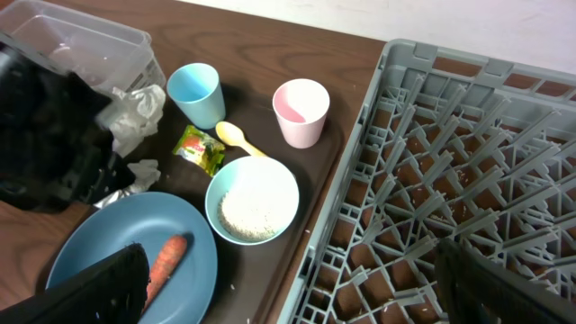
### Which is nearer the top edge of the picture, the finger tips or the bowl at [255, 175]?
the bowl at [255, 175]

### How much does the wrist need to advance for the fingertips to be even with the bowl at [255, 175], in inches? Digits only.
11.6

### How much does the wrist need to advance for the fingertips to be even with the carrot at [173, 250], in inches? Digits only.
8.5

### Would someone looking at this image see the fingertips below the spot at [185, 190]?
yes

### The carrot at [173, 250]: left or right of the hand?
left

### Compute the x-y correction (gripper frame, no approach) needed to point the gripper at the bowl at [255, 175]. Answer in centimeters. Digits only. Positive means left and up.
(4.4, -11.9)

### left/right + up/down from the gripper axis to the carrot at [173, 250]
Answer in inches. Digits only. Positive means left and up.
(5.6, -7.3)

